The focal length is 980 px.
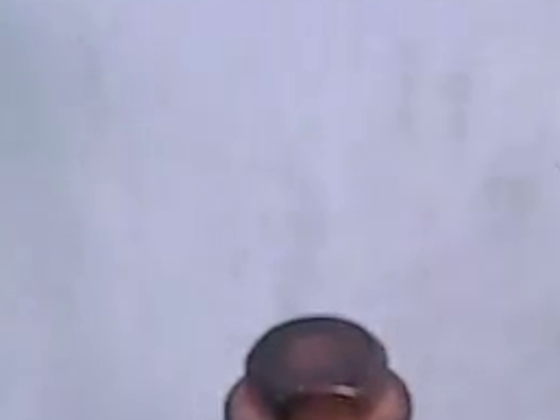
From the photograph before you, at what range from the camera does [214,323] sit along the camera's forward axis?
21.7 centimetres

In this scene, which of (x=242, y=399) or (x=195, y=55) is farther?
(x=195, y=55)

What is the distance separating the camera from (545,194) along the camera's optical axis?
202 mm

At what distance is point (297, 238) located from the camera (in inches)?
8.24

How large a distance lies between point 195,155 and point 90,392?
0.061 m

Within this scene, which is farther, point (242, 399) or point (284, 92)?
point (284, 92)

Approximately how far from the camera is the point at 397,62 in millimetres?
196

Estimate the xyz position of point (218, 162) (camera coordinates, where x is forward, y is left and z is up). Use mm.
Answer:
(206, 13, 10)

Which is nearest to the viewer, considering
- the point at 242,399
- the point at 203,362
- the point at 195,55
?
the point at 242,399

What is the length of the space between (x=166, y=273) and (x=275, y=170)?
0.033 metres

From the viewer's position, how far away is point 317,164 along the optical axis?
0.204 metres

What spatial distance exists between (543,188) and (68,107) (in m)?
0.099

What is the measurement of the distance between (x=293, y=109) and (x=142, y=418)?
0.261ft

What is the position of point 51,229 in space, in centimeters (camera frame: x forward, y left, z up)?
(21.4, 4.8, -0.4)

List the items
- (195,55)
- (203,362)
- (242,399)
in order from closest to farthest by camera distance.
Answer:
1. (242,399)
2. (195,55)
3. (203,362)

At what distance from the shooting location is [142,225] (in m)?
0.212

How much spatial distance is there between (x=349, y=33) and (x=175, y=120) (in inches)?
1.57

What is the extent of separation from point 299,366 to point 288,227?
0.103 metres

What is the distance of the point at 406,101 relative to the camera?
0.198 metres

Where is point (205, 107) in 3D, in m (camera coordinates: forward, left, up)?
(0.203, 0.015, 0.021)

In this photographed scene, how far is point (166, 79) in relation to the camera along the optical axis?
0.662 feet

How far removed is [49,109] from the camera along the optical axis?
0.675ft
